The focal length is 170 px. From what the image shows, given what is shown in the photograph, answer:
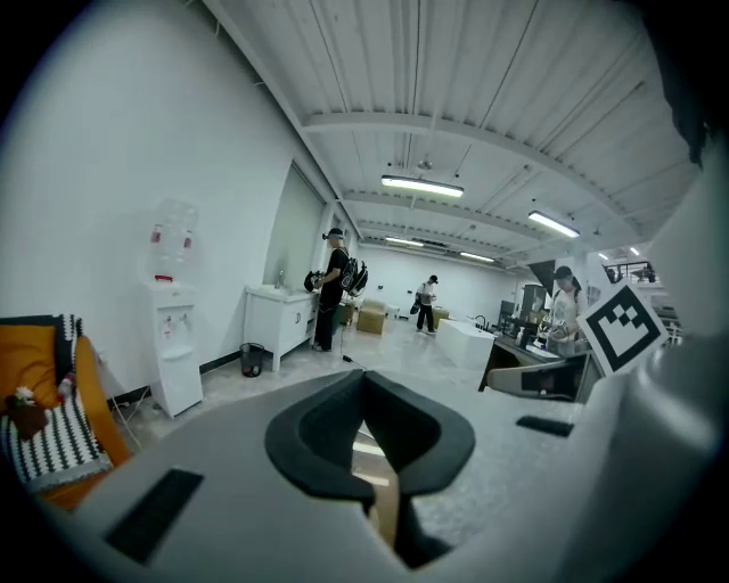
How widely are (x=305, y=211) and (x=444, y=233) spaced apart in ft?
12.355

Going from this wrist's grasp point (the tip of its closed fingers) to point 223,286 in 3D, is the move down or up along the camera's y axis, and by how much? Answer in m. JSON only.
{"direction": "up", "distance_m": 0.085}

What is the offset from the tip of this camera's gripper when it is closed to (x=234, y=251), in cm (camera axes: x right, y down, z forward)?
(-120.3, -41.6, 127.6)

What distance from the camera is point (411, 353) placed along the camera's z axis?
290.5 cm

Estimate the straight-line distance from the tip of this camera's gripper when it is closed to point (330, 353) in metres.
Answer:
2.440

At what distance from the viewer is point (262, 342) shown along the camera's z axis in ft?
5.260

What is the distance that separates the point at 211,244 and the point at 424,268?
477.6 cm

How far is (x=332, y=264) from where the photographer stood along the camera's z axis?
7.041 feet

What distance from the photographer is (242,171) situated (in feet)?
3.975

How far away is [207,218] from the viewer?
1040mm

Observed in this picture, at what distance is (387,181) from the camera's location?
7.460 feet

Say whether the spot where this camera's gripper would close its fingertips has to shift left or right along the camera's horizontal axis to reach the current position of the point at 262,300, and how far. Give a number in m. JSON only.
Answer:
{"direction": "left", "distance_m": 1.009}

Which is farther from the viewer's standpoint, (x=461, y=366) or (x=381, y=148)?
(x=461, y=366)

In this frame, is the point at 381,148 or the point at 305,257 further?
the point at 305,257

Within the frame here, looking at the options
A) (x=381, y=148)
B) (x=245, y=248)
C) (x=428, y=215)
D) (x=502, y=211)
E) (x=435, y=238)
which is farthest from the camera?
(x=435, y=238)

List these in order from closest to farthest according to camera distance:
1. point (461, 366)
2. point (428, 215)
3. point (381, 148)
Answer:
point (381, 148) < point (461, 366) < point (428, 215)

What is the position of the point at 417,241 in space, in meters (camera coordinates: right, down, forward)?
(1.567, -1.360, 4.694)

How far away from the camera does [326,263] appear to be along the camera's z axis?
387.2 cm

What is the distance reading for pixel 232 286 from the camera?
1.444m

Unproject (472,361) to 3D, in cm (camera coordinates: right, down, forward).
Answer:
(176.8, 115.7, 240.0)

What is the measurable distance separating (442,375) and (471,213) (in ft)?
10.377

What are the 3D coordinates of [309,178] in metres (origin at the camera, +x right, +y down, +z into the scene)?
(-0.872, -1.847, 2.510)

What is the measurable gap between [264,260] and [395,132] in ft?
7.279

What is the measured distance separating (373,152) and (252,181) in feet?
5.650

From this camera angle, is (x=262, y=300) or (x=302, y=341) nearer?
(x=262, y=300)

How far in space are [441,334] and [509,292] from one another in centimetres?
321.9

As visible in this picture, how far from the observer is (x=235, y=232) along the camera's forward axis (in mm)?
1352
